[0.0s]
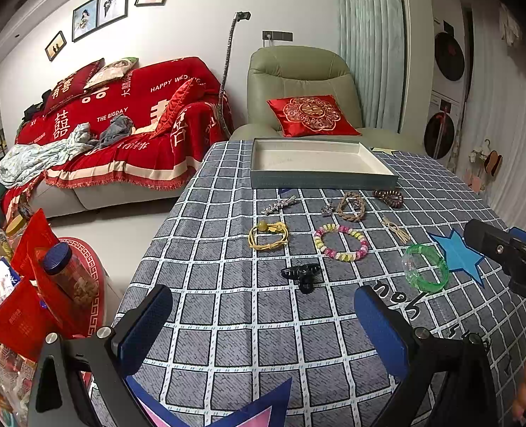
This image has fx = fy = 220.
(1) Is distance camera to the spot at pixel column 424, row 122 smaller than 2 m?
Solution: Yep.
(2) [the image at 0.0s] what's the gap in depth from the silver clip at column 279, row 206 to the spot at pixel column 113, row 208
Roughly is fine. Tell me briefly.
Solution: Around 0.98 m, I think.
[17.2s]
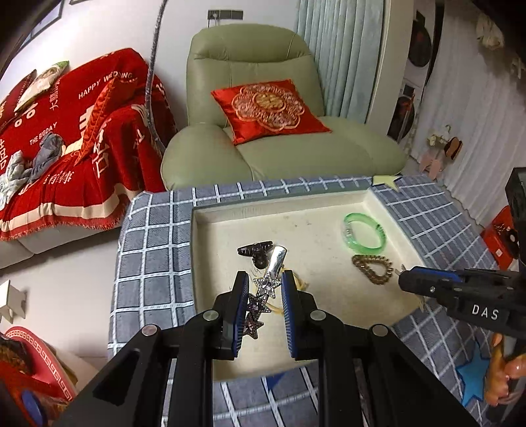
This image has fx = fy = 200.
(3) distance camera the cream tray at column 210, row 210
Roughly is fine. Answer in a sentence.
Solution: That's 0.26 m.
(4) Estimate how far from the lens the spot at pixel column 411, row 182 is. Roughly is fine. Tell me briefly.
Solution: Approximately 0.42 m.
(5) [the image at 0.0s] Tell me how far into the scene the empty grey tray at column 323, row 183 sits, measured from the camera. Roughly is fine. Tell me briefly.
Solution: Close to 0.37 m.
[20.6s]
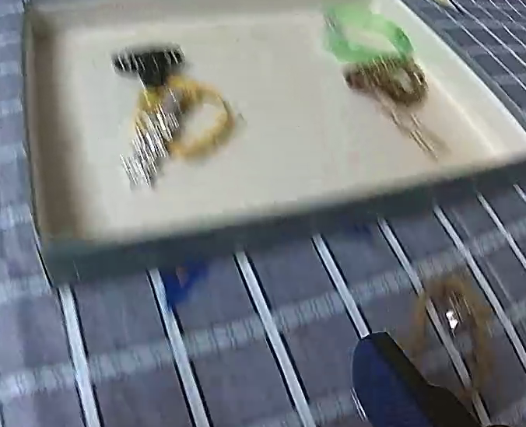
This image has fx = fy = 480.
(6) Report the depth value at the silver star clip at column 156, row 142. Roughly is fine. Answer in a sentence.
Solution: Its depth is about 0.24 m.
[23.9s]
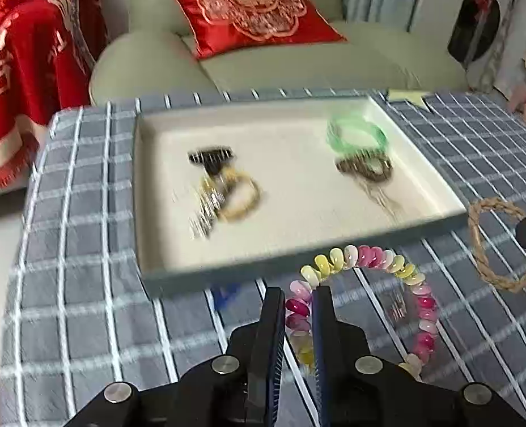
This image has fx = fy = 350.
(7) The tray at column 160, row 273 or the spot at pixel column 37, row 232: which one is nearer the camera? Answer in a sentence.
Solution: Pretty sure it's the tray at column 160, row 273.
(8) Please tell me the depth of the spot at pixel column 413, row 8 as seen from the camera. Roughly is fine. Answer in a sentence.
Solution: The depth is 1.06 m.
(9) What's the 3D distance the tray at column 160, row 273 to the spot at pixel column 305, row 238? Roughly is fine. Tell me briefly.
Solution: Just about 0.12 m.
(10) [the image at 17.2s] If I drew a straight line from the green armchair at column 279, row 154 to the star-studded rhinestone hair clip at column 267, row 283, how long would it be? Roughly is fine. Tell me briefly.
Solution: Looks like 0.56 m.
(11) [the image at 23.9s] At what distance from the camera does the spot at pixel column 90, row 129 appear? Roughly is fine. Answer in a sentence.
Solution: The spot at pixel column 90, row 129 sits about 0.37 m away.
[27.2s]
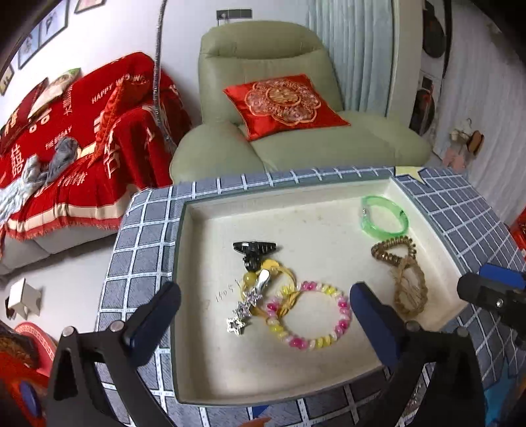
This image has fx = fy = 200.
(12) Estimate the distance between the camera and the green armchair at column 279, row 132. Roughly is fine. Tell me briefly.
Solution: 0.67 m, roughly.
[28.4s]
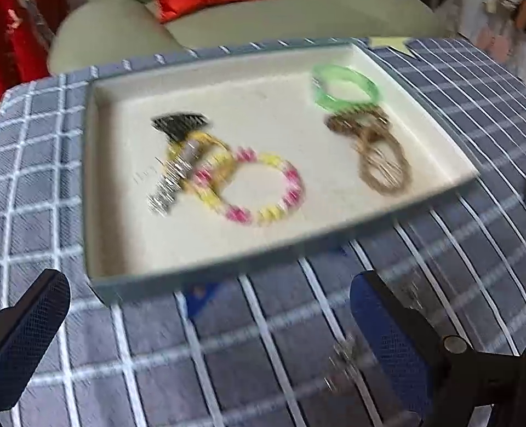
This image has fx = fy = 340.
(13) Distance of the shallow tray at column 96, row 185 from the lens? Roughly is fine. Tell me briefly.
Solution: Depth: 0.22 m.
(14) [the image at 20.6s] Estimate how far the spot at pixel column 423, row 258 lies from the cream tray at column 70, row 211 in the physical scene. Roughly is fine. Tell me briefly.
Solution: roughly 0.17 m
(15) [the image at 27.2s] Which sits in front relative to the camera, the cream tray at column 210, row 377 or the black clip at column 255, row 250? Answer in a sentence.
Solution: The cream tray is nearer.
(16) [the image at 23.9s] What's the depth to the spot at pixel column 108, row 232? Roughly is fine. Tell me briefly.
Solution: 0.28 m or so.
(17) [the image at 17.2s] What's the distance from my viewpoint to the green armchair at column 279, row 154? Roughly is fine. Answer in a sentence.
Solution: I'd estimate 0.62 m.
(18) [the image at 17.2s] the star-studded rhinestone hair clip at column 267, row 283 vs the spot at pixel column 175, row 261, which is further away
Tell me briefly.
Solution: Looks like the spot at pixel column 175, row 261.
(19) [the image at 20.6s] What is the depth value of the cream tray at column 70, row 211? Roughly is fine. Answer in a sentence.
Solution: Its depth is about 0.21 m.
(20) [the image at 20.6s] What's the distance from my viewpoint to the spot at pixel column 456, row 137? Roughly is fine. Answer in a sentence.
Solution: It's roughly 0.30 m from the lens.
